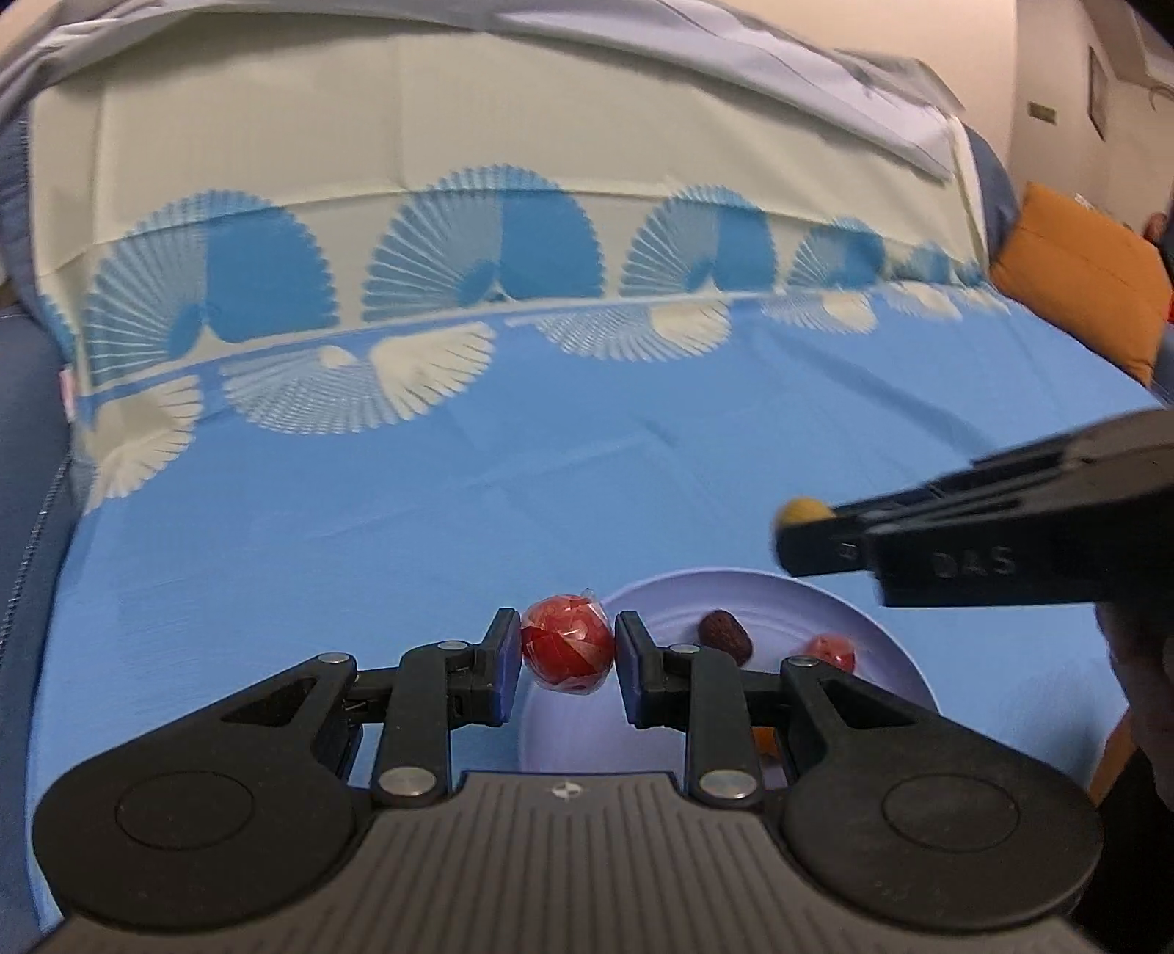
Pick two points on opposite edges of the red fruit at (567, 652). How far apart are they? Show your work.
True size ≈ 2.8 cm
Endpoints: (567, 595), (567, 692)
Size in the image = 692 - 595 = 97 px
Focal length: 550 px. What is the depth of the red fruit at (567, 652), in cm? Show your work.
Distance from the camera = focal length · true size / size in the image = 550 · 2.8 / 97 = 15.9 cm
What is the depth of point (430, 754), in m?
0.067
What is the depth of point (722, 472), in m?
0.393
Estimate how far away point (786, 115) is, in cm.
61.3
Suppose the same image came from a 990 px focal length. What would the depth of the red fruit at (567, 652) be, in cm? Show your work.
Distance from the camera = focal length · true size / size in the image = 990 · 2.8 / 97 = 28.6 cm
